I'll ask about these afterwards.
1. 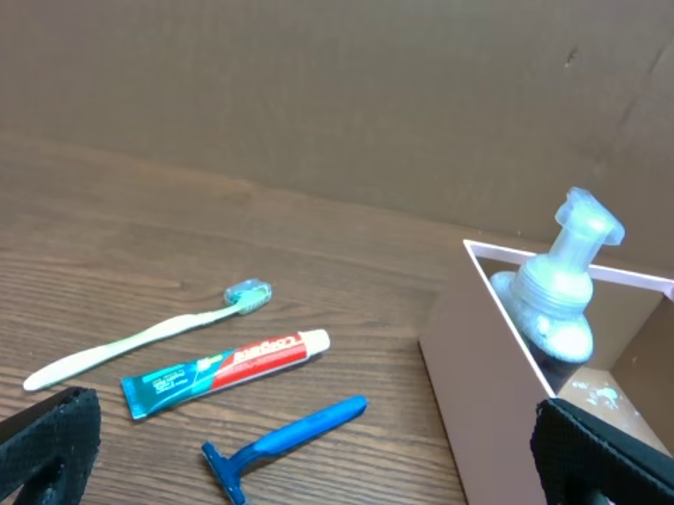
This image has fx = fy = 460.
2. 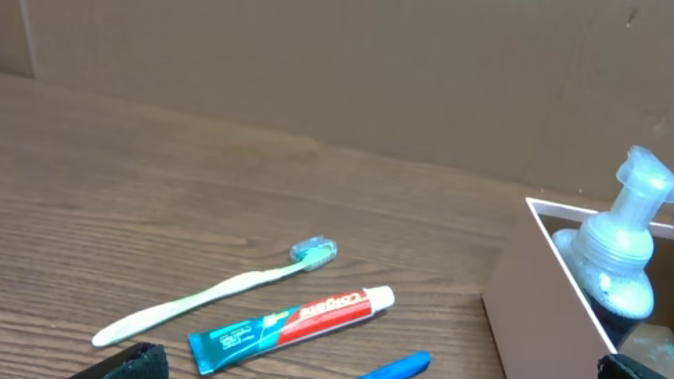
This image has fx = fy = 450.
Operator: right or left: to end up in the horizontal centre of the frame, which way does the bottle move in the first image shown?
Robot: left
